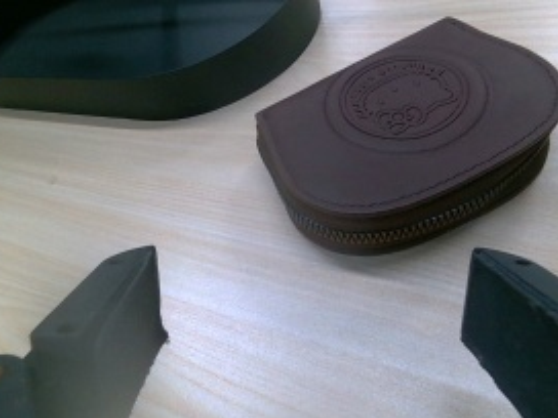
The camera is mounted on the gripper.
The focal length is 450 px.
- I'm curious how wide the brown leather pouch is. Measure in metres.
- About 0.106 metres
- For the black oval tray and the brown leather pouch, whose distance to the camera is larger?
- The black oval tray
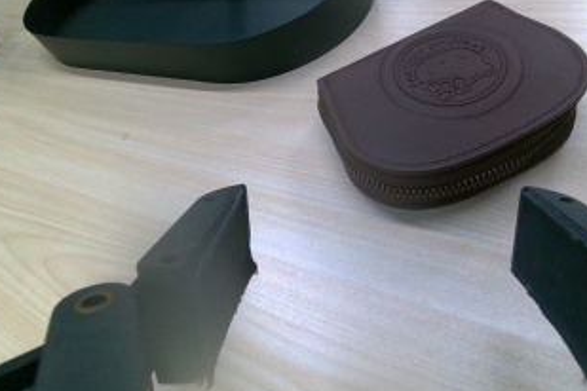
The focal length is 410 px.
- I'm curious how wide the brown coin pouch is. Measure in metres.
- About 0.105 metres
